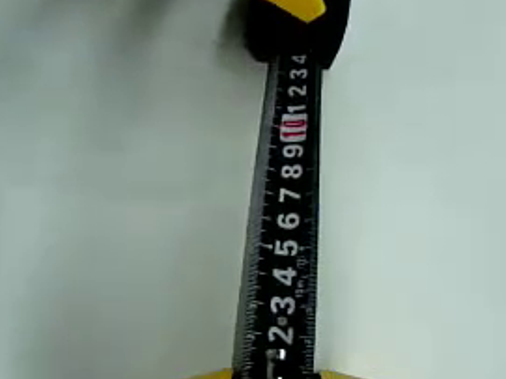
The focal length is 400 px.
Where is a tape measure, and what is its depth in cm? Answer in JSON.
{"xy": [273, 346], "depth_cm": 11.6}
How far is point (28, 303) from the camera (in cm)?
13.3
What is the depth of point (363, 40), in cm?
19.5
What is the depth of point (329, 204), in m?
0.155
